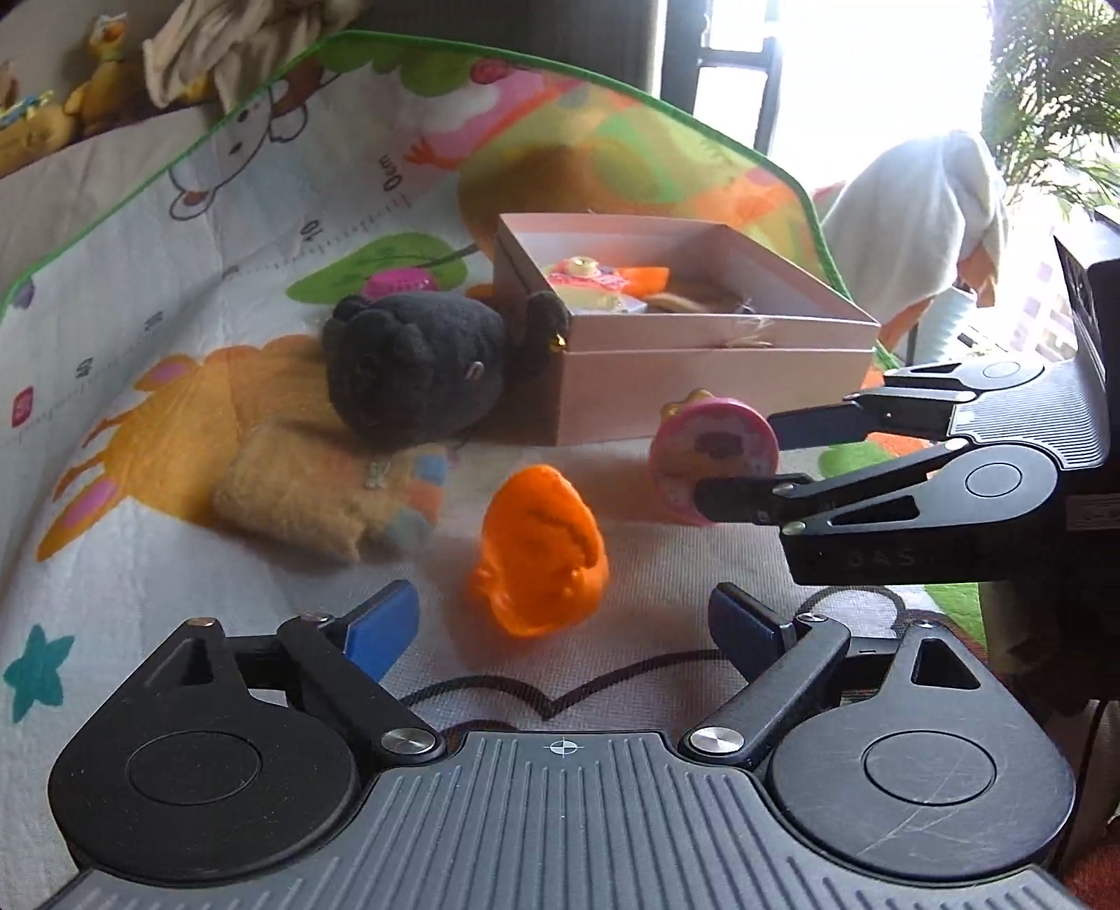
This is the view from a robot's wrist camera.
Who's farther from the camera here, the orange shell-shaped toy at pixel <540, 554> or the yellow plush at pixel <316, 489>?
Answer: Probably the yellow plush.
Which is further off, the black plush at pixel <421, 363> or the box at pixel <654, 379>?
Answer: The box, it's more distant.
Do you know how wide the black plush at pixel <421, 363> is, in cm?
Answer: Around 6.3 cm across.
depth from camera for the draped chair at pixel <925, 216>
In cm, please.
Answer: Maybe 85.8 cm.
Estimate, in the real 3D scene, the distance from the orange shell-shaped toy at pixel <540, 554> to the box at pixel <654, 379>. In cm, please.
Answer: Approximately 12.6 cm.
